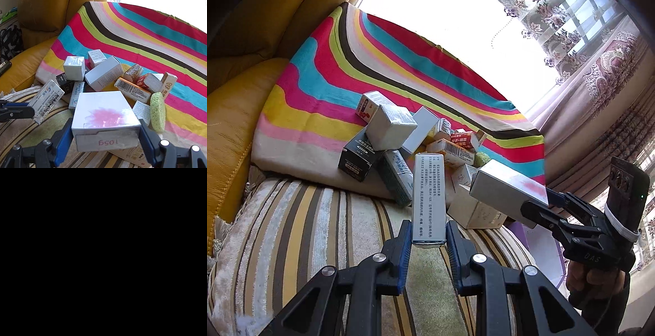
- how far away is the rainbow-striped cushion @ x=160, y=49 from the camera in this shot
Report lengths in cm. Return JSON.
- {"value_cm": 43.6}
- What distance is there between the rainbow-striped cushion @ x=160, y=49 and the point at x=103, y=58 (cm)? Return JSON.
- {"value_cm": 29.1}
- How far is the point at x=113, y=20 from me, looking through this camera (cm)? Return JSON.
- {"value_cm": 51.2}
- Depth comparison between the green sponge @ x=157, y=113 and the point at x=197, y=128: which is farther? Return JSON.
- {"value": "point at x=197, y=128"}
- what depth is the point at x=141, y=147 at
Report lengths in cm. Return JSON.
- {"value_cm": 14.0}
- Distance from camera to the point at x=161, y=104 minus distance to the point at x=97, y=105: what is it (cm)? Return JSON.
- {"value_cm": 5.8}
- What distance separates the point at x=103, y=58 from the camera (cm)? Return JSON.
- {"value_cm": 30.4}
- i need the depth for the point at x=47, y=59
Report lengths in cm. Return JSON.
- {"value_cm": 35.2}
